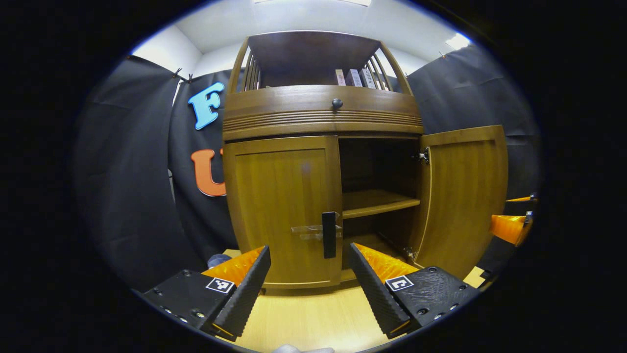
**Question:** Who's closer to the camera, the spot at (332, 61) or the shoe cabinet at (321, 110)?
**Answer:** the shoe cabinet at (321, 110)

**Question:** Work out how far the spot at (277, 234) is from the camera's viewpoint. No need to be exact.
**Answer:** 35cm

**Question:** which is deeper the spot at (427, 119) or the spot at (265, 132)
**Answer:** the spot at (427, 119)

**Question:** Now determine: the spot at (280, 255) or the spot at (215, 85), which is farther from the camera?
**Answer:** the spot at (215, 85)

